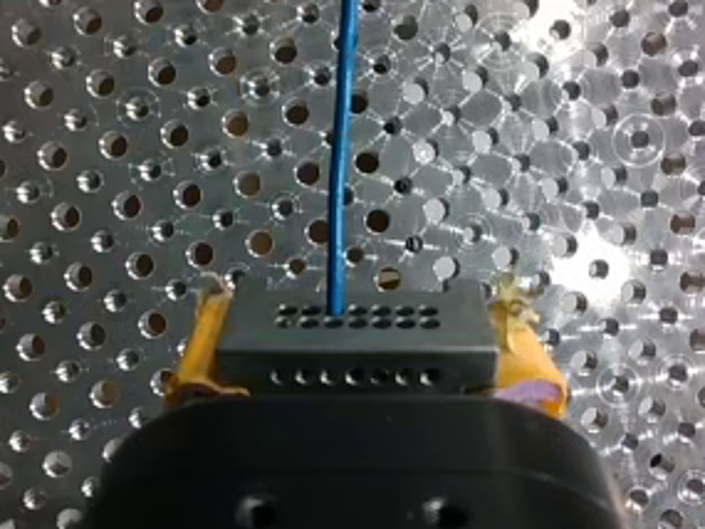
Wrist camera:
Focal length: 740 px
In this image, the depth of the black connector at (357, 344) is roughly one hundred eight millimetres.
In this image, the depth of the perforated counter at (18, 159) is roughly two hundred forty-two millimetres.
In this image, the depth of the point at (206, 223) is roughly two hundred forty-four millimetres.
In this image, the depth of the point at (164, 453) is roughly seventy-eight millimetres.
